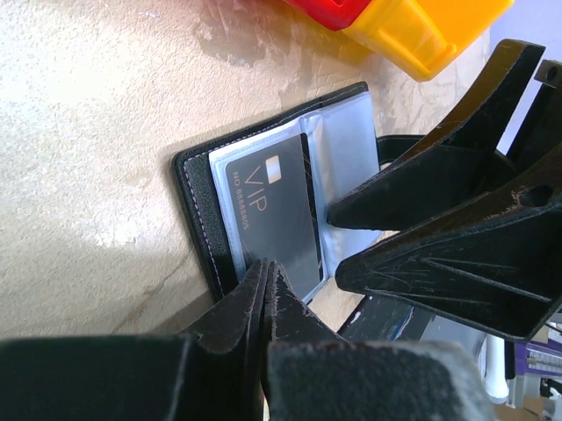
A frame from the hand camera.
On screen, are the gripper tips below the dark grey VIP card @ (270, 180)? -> yes
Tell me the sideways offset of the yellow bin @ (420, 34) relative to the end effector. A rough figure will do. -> right by 8 centimetres
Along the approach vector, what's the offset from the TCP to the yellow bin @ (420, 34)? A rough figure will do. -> approximately 12 centimetres
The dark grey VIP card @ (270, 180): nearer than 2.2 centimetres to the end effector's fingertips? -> no
